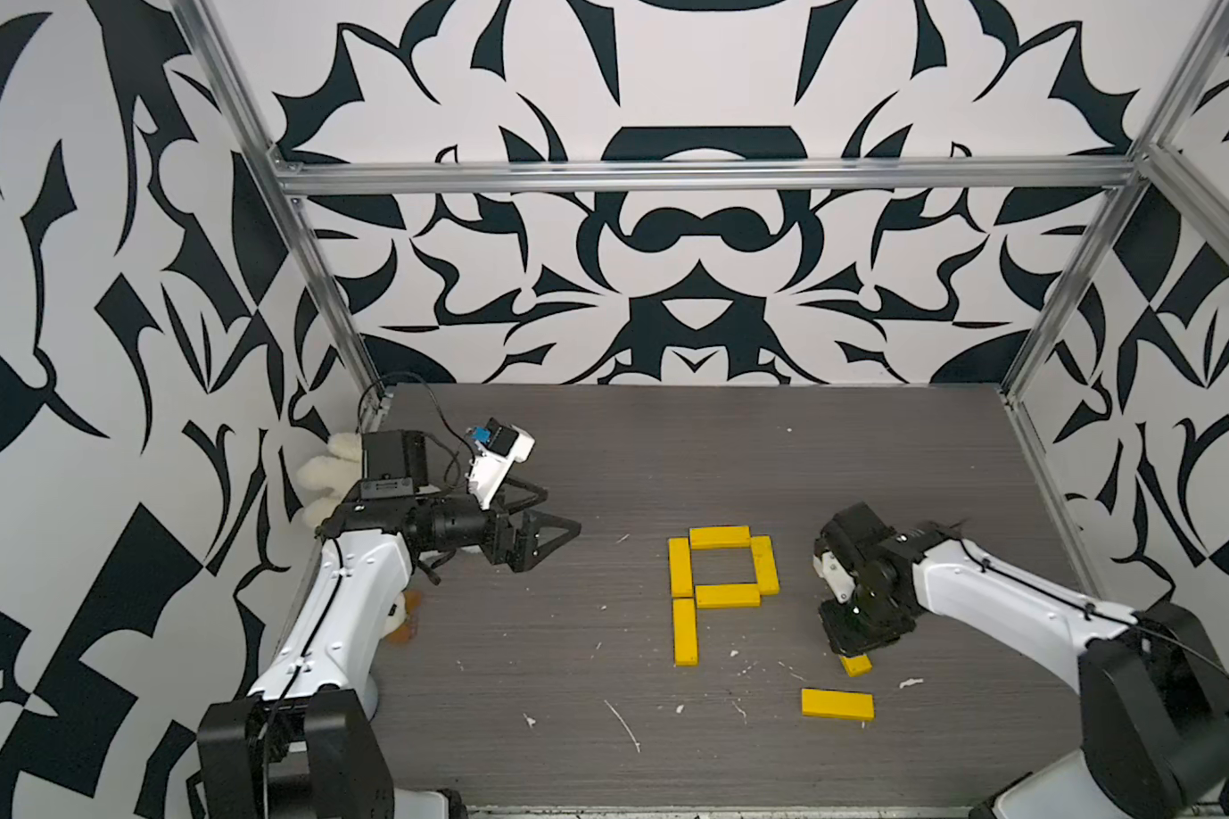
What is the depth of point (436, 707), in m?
0.869
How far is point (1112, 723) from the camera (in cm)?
45.9
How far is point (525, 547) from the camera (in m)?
0.710
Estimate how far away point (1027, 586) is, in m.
0.553
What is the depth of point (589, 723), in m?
0.865
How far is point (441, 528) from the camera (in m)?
0.699
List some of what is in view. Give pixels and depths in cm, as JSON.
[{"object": "aluminium left frame post", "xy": [366, 383], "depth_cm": 123.3}]
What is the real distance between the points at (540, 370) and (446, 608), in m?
0.468
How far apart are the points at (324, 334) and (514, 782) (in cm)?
77.8
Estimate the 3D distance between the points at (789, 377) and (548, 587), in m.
0.598
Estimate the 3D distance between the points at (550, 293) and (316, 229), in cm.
35.8
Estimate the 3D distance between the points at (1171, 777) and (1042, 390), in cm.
91.3
